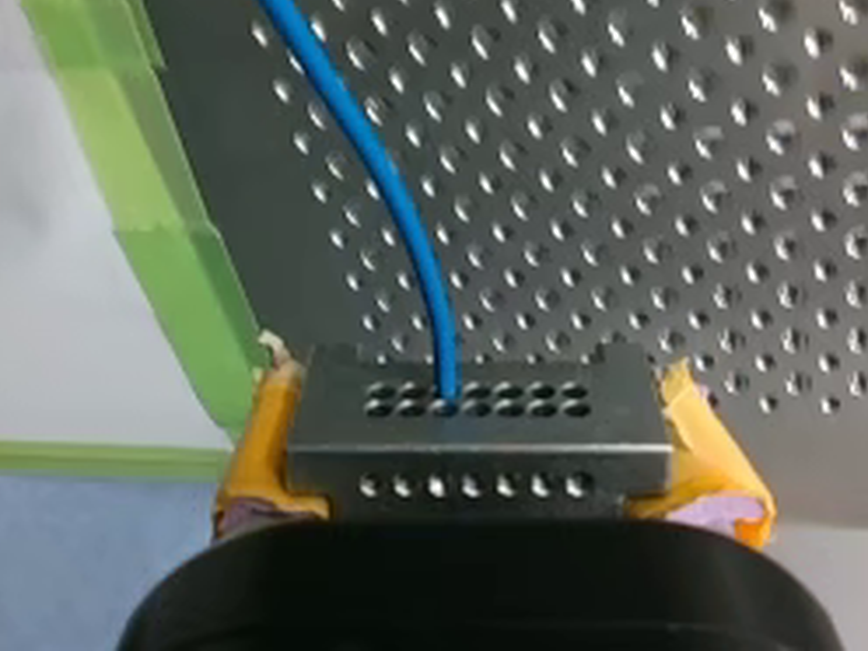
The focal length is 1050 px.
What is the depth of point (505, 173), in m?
0.336
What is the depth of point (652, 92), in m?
0.305
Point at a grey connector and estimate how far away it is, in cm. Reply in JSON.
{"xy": [484, 418], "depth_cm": 12.4}
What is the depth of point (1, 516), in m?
0.557
